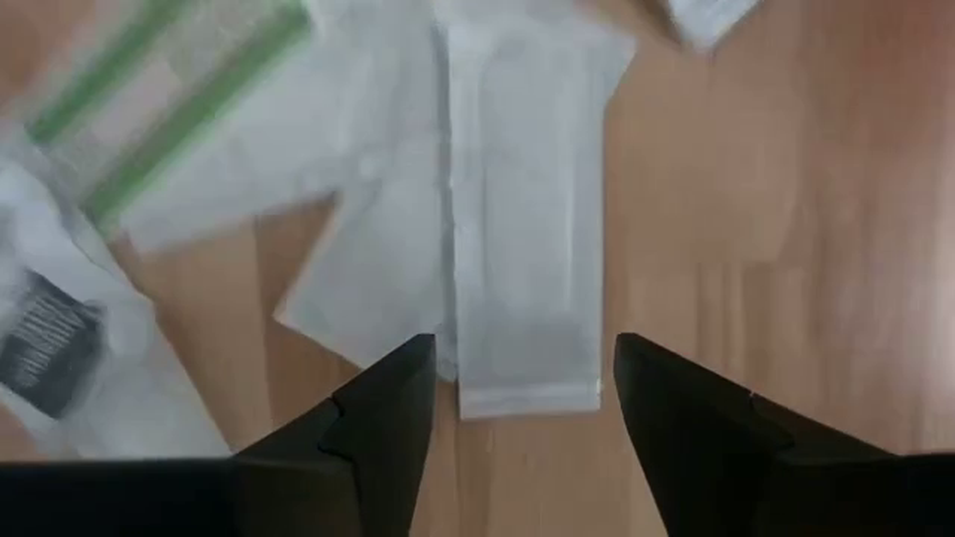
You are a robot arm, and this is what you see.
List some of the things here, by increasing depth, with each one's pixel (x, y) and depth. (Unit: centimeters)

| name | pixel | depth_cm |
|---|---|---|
| white packet with green stripes | [133, 94] | 10.8 |
| white paper packet | [334, 114] | 11.0 |
| white paper packet | [531, 84] | 11.2 |
| white paper packet | [87, 369] | 11.4 |
| white paper packet | [373, 281] | 11.5 |

